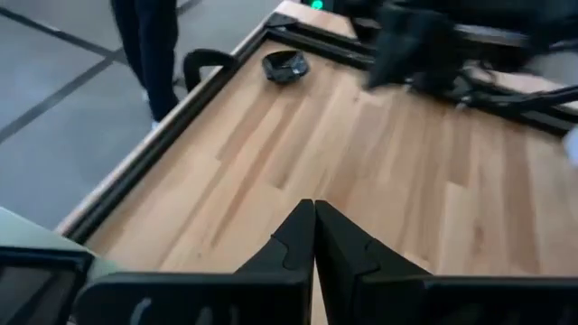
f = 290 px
- Would the small glossy black dish go between two walls 40 mm apart?
- no
